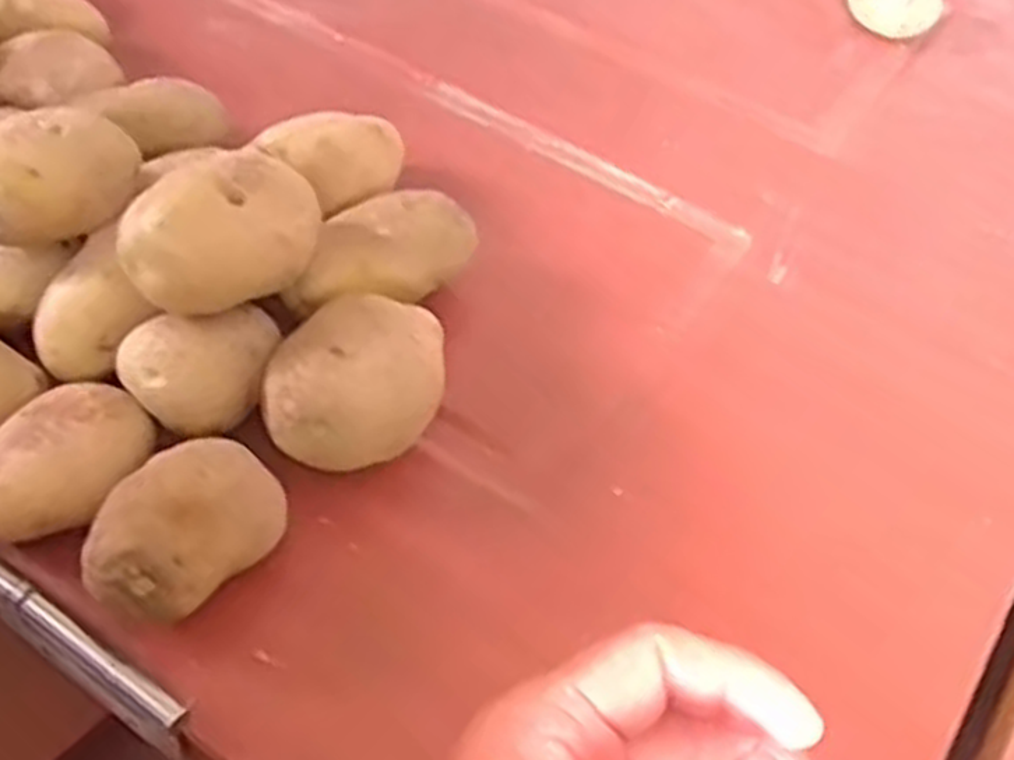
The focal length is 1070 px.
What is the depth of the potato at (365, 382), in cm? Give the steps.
Opposite edges: (262, 382), (445, 382)
True size ≈ 7.2 cm
Size in the image = 445 - 262 = 183 px
Depth = focal length × true size / size in the image = 1070 × 7.2 / 183 = 42.1 cm
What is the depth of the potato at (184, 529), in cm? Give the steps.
Opposite edges: (93, 597), (263, 465)
True size ≈ 7.7 cm
Size in the image = √((263 - 93)² + (597 - 465)²) = 215 px
Depth = focal length × true size / size in the image = 1070 × 7.7 / 215 = 38.3 cm
